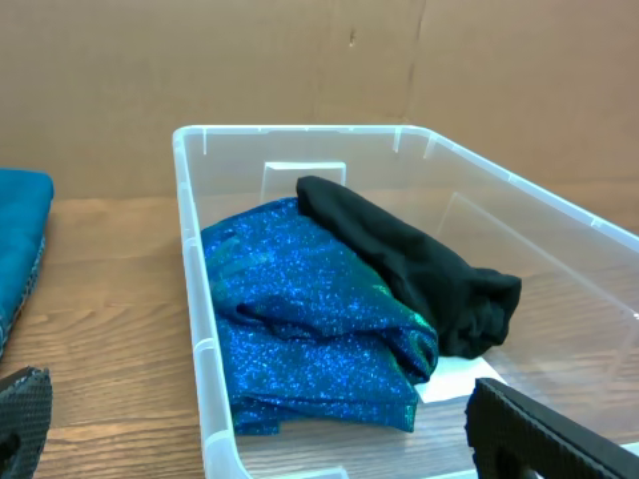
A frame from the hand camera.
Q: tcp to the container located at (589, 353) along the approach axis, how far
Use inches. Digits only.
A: 6.7
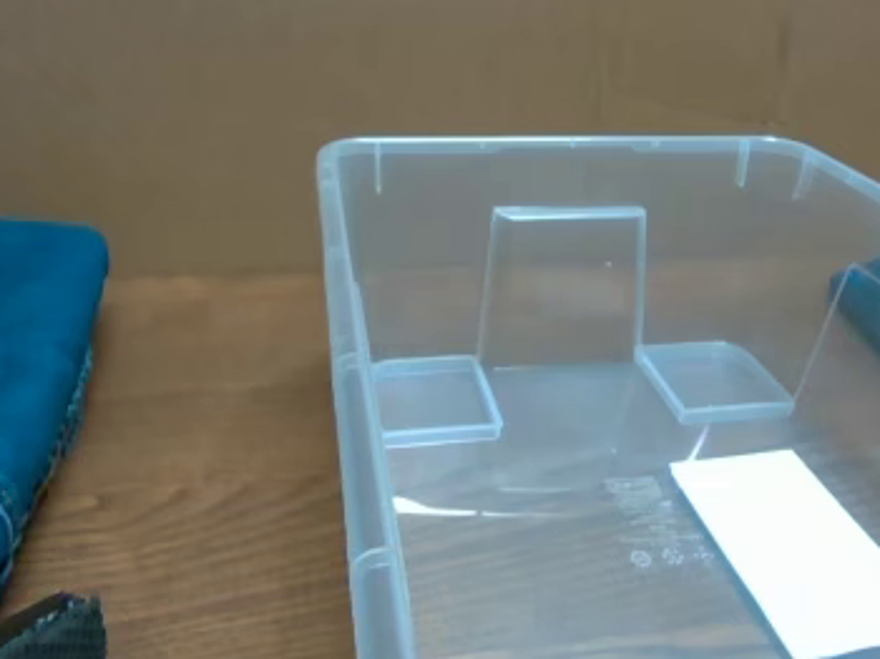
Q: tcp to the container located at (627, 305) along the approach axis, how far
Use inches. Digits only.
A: 14.9
